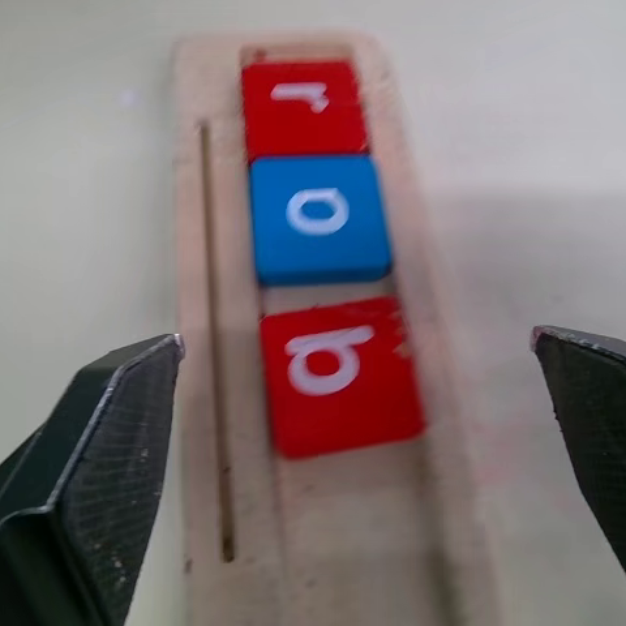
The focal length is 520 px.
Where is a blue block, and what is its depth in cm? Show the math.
Pixel: (316, 208)
Edges: (254, 223), (382, 215)
Size in the image = sqrt((382 - 254)^2 + (223 - 215)^2) = 128 px
Actual size ≈ 3.1 cm
Distance from the camera = focal length * actual size / size in the image = 520 * 3.1 / 128 = 12.6 cm
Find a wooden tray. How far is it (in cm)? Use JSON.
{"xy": [360, 537], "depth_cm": 10.3}
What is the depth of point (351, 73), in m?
0.143
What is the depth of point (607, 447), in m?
0.078
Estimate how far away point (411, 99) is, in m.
0.145
